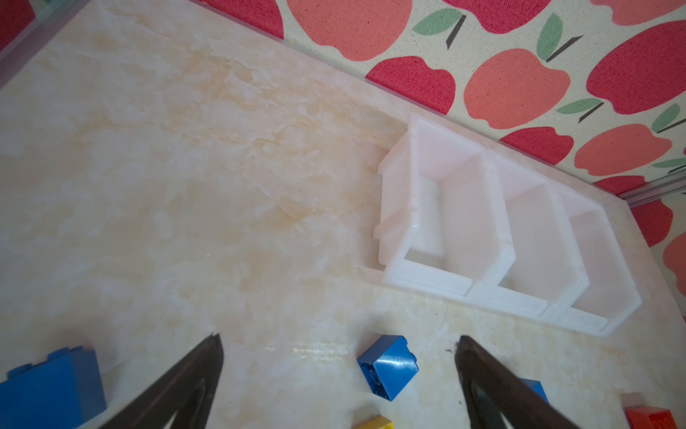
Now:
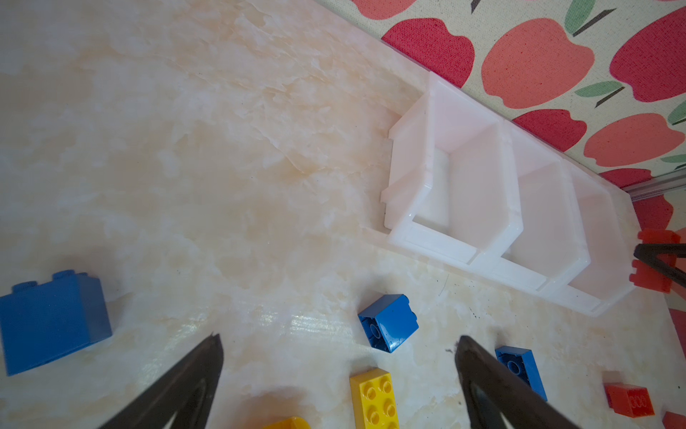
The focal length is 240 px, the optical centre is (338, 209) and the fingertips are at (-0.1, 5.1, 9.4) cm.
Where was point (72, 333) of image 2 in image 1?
[65, 414]
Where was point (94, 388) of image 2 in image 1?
out of view
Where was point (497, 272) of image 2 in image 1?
[496, 301]
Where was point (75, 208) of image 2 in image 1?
[72, 280]
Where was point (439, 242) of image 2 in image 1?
[434, 277]
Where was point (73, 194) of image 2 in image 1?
[70, 265]
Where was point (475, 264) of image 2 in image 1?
[472, 296]
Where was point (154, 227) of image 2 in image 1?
[149, 289]
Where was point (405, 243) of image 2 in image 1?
[399, 282]
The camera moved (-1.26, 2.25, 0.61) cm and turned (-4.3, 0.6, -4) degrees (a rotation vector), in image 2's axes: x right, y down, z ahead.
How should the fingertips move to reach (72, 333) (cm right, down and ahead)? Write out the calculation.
Same point in image 1: (65, 414)
Lens distortion: small, but non-square pixels can throw off triangulation
Depth by eye ~ 13.5 cm
Right of the camera ~ -15.0 cm
Down from the camera ~ 6.5 cm
Offset = (right, down, depth) - fingertips = (-15.0, 6.5, 13.5) - (-0.1, 5.1, 9.4) = (-14.9, 1.4, 4.1) cm
Would closing now pinch that exact spot? no
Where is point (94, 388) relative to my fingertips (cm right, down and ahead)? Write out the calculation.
Same point in image 1: out of view, so can't triangulate
Depth by eye ~ 15.3 cm
Right of the camera ~ -15.6 cm
Down from the camera ~ 10.7 cm
Offset = (right, down, depth) - fingertips = (-15.6, 10.7, 15.3) - (-0.1, 5.1, 9.4) = (-15.5, 5.6, 5.9) cm
Would closing now pinch that exact spot? no
